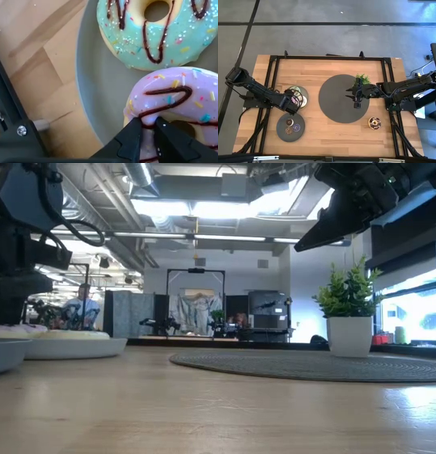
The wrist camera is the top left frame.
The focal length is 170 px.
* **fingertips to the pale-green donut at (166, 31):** 2 inches
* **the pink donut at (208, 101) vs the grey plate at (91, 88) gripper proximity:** the pink donut
